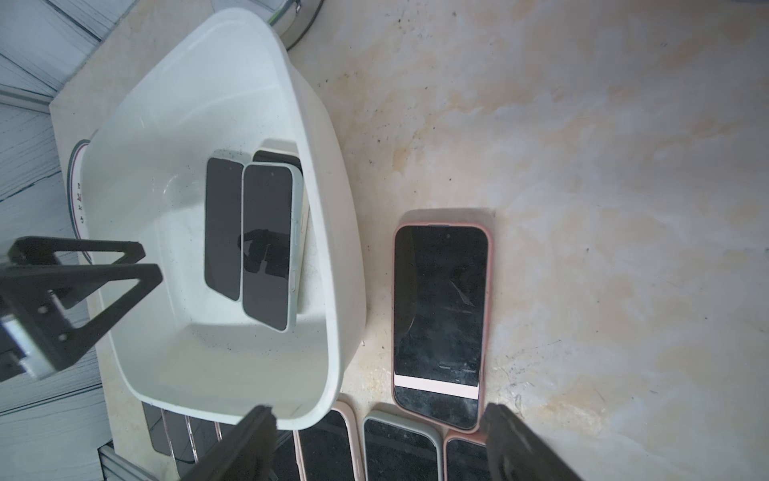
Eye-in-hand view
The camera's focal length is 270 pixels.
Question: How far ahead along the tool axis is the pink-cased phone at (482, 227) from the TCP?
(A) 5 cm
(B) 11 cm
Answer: B

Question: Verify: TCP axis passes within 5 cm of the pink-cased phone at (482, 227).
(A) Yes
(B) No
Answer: B

